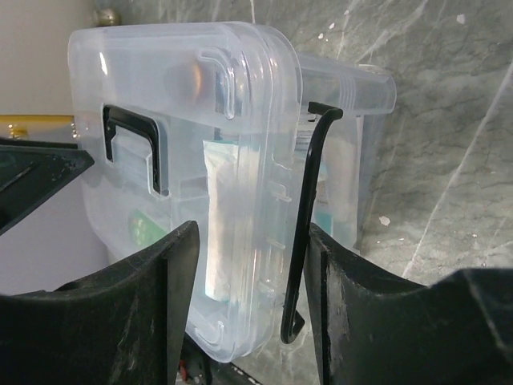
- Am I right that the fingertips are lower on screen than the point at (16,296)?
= no
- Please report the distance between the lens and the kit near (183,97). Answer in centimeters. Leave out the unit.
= 14.9
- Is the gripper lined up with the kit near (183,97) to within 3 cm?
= no
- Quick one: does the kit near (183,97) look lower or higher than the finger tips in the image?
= higher
